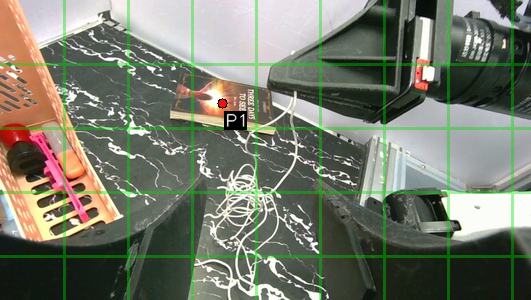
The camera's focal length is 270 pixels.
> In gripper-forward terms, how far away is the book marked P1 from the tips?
Around 36.1 cm
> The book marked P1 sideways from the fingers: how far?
7.7 cm left
